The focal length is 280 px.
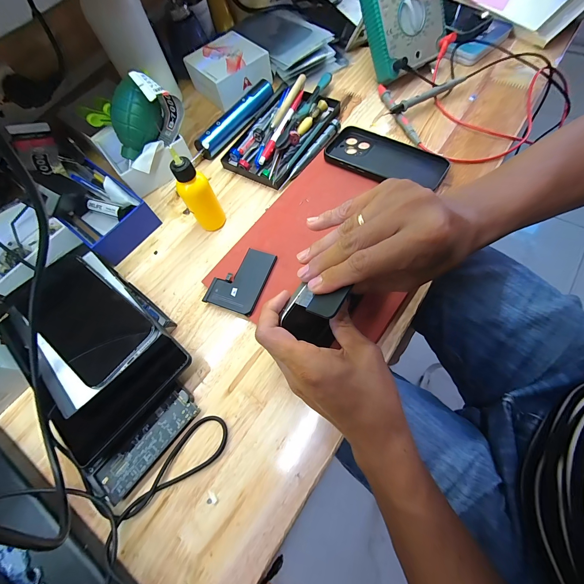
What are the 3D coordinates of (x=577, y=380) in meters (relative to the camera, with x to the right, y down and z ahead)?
(0.351, 0.108, 0.342)

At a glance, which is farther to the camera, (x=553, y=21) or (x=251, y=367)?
(x=553, y=21)

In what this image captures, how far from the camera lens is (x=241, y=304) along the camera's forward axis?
0.297 m

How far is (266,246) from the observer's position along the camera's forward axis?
1.058ft

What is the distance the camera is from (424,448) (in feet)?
1.091

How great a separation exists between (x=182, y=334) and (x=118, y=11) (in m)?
0.421

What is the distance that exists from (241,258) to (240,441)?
18.9cm

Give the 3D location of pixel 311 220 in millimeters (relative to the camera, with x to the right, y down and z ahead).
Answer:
(17, -61, 236)

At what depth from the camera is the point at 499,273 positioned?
379mm

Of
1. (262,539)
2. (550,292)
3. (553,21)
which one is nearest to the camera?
(262,539)

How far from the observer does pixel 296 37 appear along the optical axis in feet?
1.441

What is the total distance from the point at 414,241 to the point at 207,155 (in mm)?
350

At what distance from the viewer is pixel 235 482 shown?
24.0 centimetres

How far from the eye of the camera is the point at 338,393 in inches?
7.76

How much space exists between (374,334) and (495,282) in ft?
0.741

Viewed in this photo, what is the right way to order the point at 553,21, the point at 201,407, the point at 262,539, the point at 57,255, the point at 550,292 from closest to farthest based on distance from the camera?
the point at 262,539
the point at 201,407
the point at 57,255
the point at 550,292
the point at 553,21

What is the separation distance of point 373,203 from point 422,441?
29.5 cm

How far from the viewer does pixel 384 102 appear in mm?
415

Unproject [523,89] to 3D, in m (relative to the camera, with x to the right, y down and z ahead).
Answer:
(0.333, -0.291, 0.400)

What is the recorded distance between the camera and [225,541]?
0.225 m

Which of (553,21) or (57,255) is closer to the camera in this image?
(57,255)

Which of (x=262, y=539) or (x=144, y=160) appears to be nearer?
(x=262, y=539)

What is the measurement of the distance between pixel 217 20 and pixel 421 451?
2.474 feet
